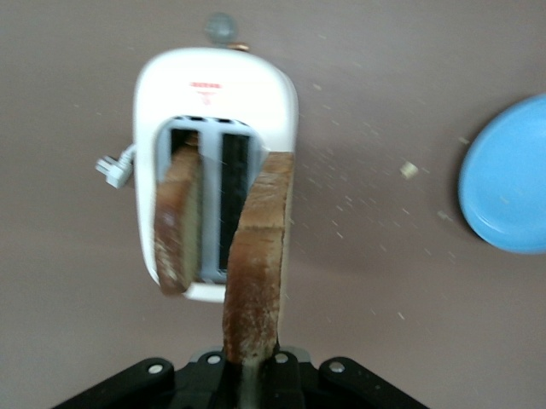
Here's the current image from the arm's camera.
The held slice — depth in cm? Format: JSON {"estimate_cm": 13.0}
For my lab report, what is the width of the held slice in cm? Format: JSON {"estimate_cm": 2.2}
